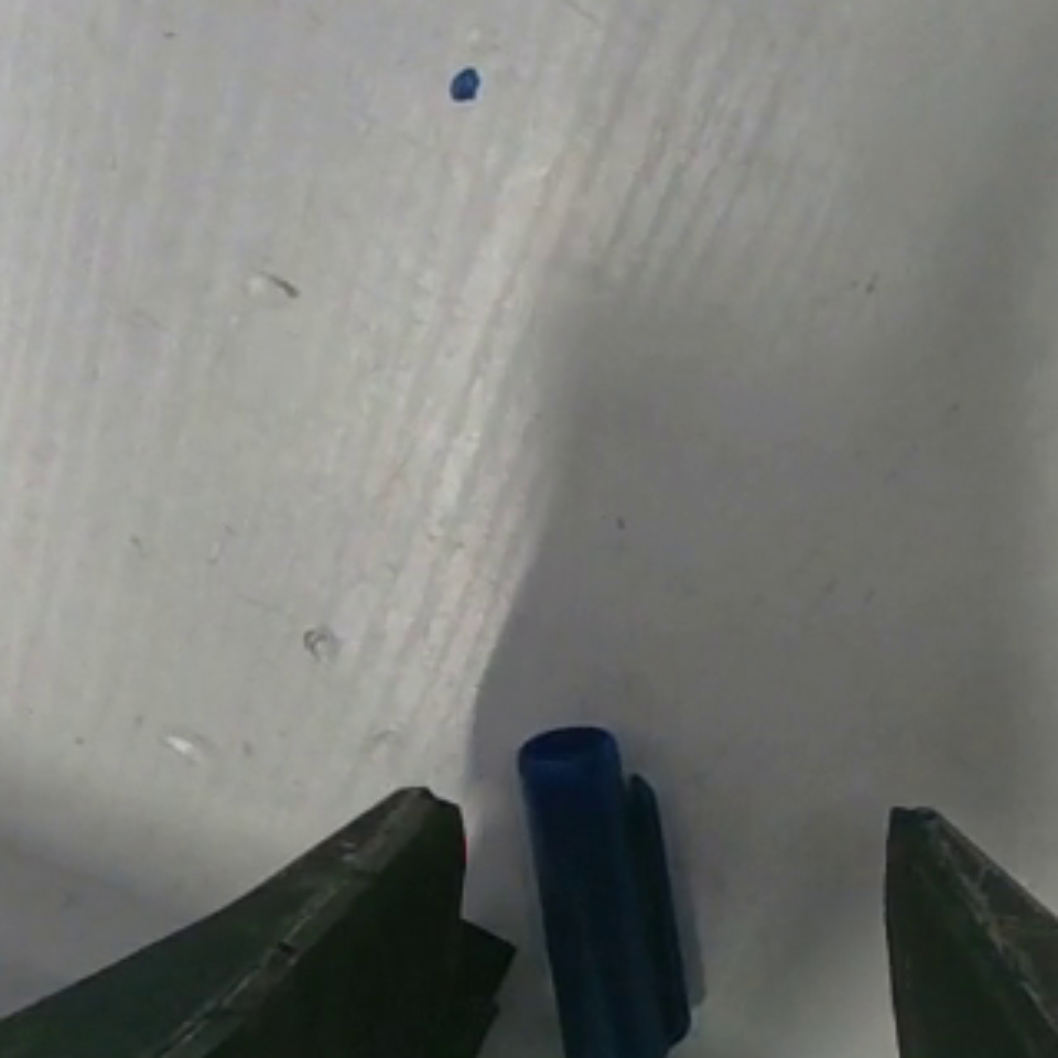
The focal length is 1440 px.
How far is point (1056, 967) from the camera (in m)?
0.097
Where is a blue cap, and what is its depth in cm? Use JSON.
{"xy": [603, 917], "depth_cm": 15.6}
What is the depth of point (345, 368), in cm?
14.5
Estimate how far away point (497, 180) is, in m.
0.137
